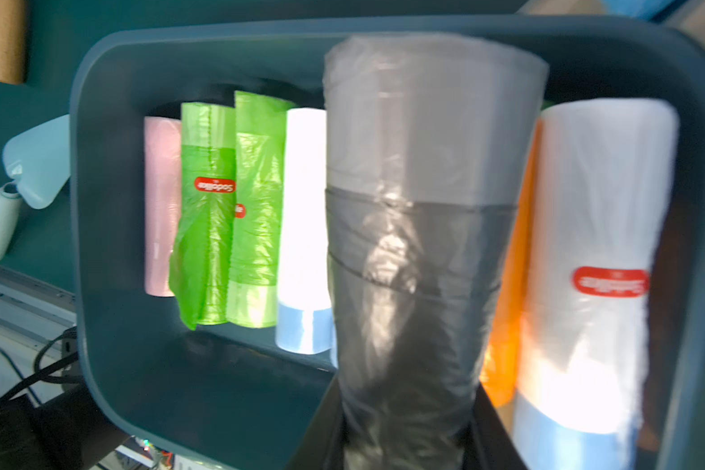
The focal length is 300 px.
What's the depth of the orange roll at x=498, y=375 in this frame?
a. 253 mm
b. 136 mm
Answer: b
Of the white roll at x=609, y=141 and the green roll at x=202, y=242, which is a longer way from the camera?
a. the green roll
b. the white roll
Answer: a
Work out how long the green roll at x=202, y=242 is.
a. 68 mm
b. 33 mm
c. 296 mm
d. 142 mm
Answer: d
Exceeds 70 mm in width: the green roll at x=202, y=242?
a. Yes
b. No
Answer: b
